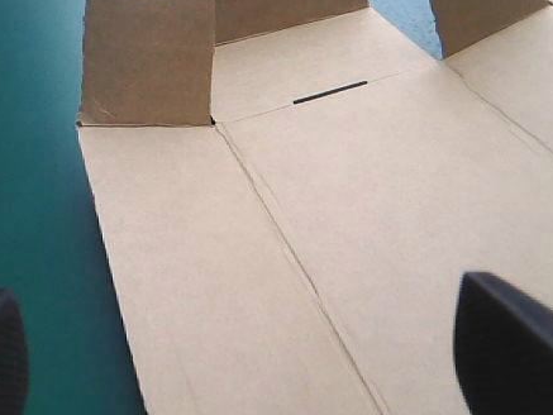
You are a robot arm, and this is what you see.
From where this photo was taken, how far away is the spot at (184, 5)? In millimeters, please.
Approx. 403 mm.
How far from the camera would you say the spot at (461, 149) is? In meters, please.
Approx. 0.403 m.
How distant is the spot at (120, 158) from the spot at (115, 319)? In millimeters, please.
Approx. 132 mm.
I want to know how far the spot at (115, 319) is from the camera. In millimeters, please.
Approx. 326 mm.
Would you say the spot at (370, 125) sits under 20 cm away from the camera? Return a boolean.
False
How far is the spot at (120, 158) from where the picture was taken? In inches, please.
Approx. 16.5 in.
